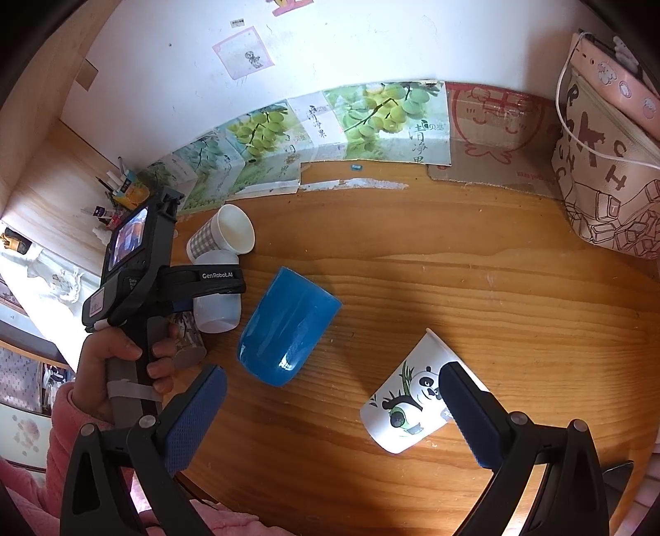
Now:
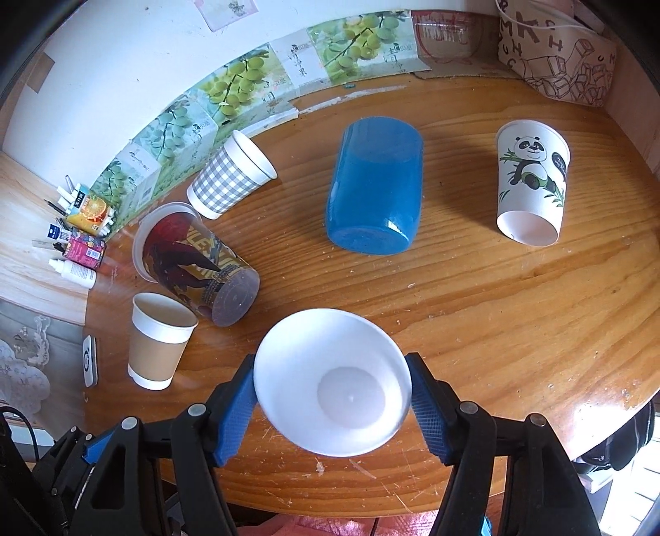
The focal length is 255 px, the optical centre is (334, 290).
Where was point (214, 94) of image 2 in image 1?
[240, 135]
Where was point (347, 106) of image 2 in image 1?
[337, 198]
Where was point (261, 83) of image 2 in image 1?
[282, 136]
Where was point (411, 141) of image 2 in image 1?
[314, 309]
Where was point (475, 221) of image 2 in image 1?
[359, 382]
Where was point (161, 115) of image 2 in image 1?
[196, 142]
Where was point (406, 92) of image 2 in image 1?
[401, 197]
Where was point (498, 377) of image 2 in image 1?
[312, 485]
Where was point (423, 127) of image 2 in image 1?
[382, 259]
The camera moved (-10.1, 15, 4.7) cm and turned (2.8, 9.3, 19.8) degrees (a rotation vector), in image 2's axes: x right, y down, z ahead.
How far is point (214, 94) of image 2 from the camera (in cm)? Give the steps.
In image 1: (240, 135)
Lens distortion: too large to triangulate
Depth ≈ 28.7 cm
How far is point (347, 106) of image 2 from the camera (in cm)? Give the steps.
In image 1: (337, 198)
Lens distortion: too large to triangulate
Depth ≈ 26.8 cm
